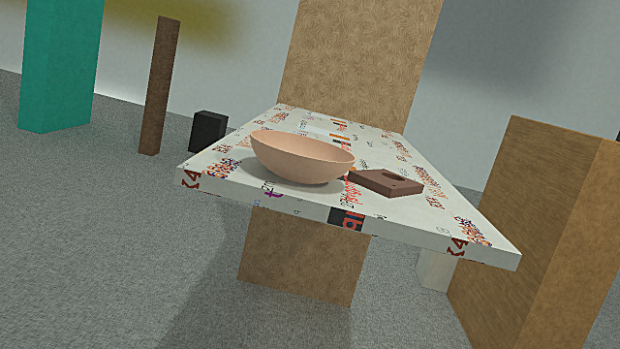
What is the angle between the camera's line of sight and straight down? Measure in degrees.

76 deg.

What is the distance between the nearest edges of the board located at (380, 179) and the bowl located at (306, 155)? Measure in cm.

3.1 cm.

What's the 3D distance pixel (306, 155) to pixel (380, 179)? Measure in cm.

13.8 cm.

